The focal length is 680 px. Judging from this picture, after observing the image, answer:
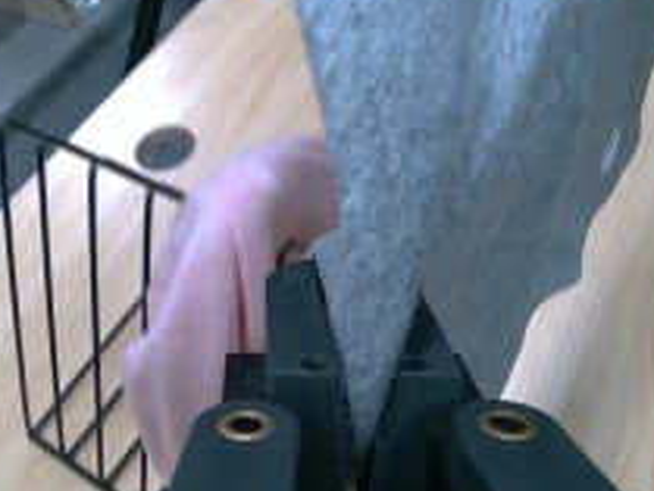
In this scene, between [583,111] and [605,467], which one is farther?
[605,467]

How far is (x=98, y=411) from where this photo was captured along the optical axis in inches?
15.31

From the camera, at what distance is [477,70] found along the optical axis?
0.091 m

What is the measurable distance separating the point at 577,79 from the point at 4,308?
1.420 feet

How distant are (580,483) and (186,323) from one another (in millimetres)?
182

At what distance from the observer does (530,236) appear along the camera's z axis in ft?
0.495

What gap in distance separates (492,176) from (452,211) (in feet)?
0.048

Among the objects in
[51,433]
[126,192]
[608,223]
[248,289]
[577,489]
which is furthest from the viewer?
[126,192]

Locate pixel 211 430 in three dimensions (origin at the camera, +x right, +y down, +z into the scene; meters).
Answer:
(-0.012, 0.019, 0.069)

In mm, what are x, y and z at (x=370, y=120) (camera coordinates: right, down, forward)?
(5, -14, 78)

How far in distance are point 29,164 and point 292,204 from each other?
1.290 m

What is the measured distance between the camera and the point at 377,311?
84mm

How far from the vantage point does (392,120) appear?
79 millimetres

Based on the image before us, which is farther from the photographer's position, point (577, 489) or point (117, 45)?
point (117, 45)

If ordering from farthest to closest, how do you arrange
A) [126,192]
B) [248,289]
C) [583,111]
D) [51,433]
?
[126,192], [51,433], [248,289], [583,111]

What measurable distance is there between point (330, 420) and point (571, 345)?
35.5 cm

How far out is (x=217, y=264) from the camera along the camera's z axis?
0.227m

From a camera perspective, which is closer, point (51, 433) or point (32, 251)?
point (51, 433)

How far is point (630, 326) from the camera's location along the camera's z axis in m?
0.407

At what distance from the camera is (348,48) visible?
76 millimetres

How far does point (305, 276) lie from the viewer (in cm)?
11.0

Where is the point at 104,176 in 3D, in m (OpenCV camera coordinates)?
(-0.174, -0.053, 0.518)
